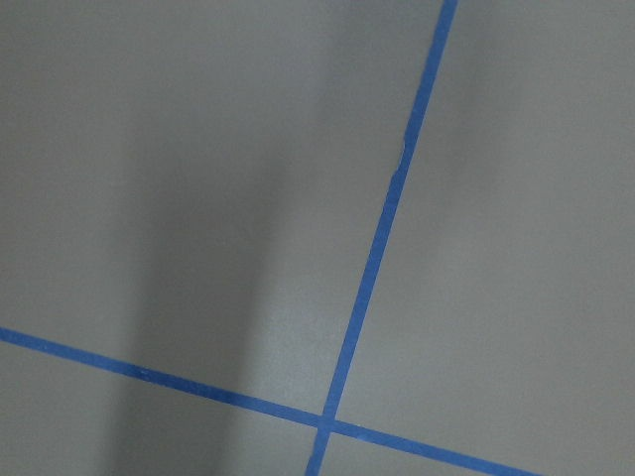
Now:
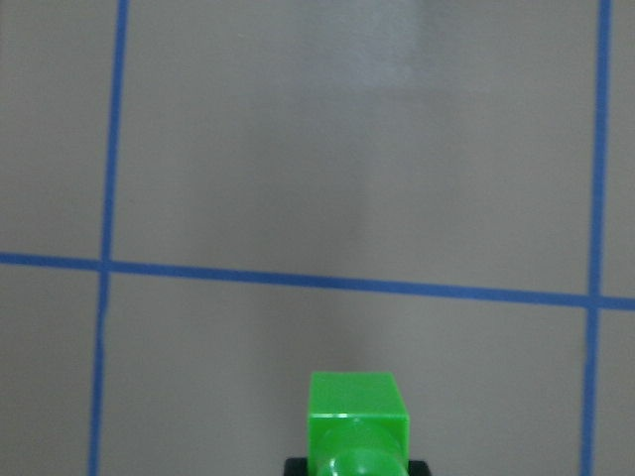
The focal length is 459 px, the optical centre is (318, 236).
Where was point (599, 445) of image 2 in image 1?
[455, 54]
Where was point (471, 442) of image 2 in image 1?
[318, 27]
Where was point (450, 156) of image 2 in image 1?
out of view
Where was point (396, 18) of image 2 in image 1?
out of view
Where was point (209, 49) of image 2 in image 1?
out of view
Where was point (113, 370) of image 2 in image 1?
out of view
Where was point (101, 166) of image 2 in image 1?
out of view
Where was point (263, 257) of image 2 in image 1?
out of view
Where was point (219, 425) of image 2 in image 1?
out of view
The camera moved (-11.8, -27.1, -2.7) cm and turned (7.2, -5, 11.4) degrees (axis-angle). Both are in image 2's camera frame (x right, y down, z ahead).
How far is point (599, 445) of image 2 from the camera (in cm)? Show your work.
Match in image 1: (455, 54)
Lens distortion: small
Corrected for the turn = (455, 54) rotated by (-7.2, 5, -11.4) degrees = (460, 87)
Disparity in y = 87 - 445 = -358 px
Pixels from centre = 87 - 236 = -149 px
Depth = (focal length * move down - pixels from centre * move ahead) / disparity = (459 * (-27.1) - (-149) * (-2.7)) / (-358) = (-12438.9 - 402.3) / (-358) = -12841.2 / (-358) = 35.9 cm
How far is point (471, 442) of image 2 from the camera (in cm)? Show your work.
Match in image 1: (318, 27)
Lens distortion: small
Corrected for the turn = (318, 27) rotated by (-7.2, 5, -11.4) degrees = (323, 93)
Disparity in y = 93 - 442 = -349 px
Pixels from centre = 93 - 236 = -143 px
Depth = (focal length * move down - pixels from centre * move ahead) / disparity = (459 * (-27.1) - (-143) * (-2.7)) / (-349) = (-12438.9 - 386.1) / (-349) = -12825 / (-349) = 36.7 cm
